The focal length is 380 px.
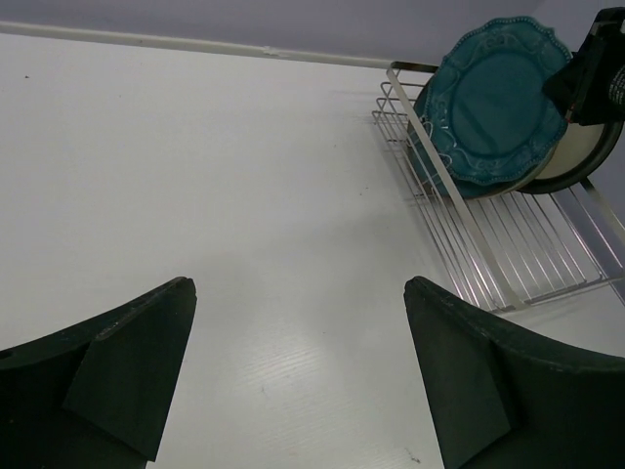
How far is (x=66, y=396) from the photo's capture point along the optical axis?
74mm

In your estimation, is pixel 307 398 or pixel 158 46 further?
pixel 158 46

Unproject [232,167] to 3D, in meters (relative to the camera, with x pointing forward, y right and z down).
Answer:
(0.504, -0.109, -0.096)

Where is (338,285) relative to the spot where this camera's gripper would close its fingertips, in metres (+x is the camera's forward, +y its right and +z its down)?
(0.327, 0.035, 0.040)

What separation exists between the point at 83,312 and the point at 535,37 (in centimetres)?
58.5

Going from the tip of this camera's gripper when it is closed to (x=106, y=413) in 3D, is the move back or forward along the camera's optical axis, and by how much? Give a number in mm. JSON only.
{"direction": "back", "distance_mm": 61}

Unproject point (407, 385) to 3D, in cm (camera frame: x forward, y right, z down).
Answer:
(44.4, 10.8, 16.9)

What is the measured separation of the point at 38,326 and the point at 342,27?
0.650 m

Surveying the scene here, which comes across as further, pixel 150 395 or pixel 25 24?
pixel 25 24

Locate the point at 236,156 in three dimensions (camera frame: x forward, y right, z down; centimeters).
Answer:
(51.5, -10.6, -11.3)

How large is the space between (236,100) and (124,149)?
18.6cm

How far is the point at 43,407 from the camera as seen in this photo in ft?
0.224

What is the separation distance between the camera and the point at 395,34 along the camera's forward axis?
74.1 cm

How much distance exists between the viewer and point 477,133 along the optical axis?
0.521 metres

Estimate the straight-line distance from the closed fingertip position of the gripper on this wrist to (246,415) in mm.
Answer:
273

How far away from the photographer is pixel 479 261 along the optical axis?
1.928 feet

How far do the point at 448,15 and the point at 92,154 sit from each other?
69.0cm

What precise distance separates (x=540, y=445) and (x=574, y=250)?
765 millimetres

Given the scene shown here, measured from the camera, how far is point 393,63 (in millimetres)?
565

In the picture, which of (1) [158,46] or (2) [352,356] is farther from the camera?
(1) [158,46]

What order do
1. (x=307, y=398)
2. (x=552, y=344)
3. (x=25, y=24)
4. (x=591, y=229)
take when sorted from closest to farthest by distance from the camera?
(x=552, y=344), (x=307, y=398), (x=25, y=24), (x=591, y=229)

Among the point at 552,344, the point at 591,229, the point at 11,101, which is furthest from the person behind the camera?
the point at 591,229

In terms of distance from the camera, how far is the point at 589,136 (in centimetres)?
56.9

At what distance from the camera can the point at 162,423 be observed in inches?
4.72

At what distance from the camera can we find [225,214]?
1.528 ft

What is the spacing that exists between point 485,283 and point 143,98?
1.808ft

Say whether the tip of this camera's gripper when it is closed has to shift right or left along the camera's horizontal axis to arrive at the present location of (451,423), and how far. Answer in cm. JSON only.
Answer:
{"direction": "right", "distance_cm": 4.3}
